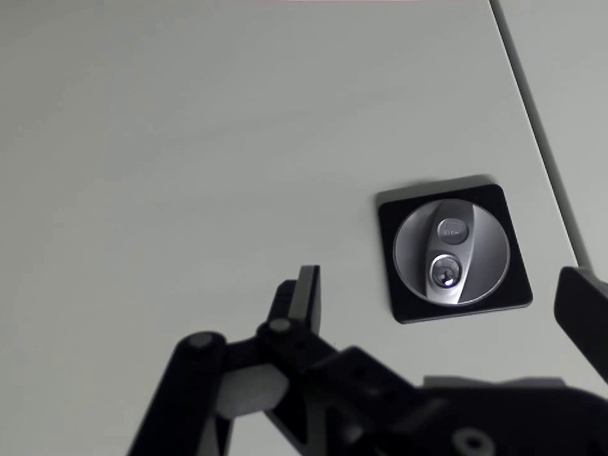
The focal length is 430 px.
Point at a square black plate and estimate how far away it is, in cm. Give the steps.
Pixel: (411, 309)
Endpoints: (385, 263), (517, 243)
Apparent size = √((517 − 385)² + (263 − 243)²) = 134 px
Actual size ≈ 8.7 cm
Depth = focal length × actual size / apparent size = 430 × 8.7 / 134 = 27.9 cm
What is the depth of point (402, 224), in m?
0.30
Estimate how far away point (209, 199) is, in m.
0.34
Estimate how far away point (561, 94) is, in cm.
32.3
